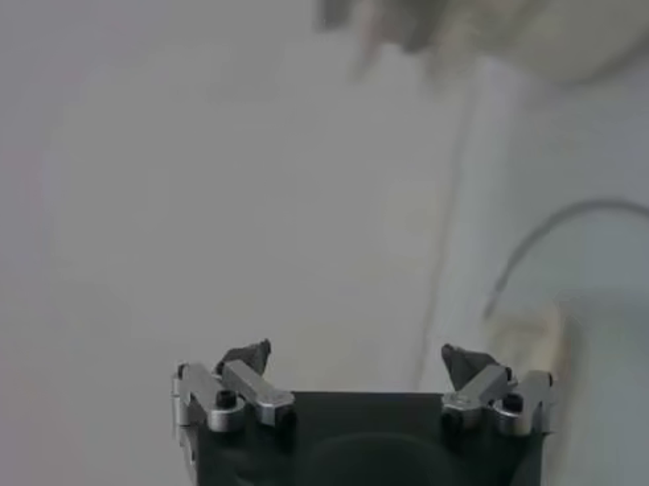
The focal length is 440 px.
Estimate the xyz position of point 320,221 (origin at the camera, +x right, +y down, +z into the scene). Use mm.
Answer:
(-4, -27, 543)

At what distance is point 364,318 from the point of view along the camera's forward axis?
0.554 m

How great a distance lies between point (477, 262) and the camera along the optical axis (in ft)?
1.518

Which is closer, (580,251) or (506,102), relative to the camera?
(580,251)

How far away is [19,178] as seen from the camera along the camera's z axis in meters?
0.519

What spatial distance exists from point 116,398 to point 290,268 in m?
0.262

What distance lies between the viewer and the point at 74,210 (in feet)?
1.717

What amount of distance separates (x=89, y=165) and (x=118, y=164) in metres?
0.033

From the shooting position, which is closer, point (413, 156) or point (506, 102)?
point (506, 102)

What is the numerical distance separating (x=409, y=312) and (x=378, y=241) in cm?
9.9

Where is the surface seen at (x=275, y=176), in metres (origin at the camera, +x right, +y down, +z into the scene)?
(-0.059, -0.082, 0.536)

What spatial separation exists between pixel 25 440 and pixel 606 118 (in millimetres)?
680

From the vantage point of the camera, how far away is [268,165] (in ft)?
1.754

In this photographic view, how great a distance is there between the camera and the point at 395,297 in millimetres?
552

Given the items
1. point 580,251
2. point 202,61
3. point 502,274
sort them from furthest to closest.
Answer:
point 202,61 > point 502,274 > point 580,251

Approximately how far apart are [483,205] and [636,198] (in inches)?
8.12

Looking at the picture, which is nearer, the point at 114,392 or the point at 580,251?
the point at 580,251

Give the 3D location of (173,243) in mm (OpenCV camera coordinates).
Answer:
(-182, 1, 532)

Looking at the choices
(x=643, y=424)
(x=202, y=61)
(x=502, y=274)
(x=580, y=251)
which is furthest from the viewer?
(x=202, y=61)

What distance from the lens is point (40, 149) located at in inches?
20.44

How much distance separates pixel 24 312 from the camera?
1.721 ft

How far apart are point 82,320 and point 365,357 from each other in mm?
348

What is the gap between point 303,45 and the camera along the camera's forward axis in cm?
52.2
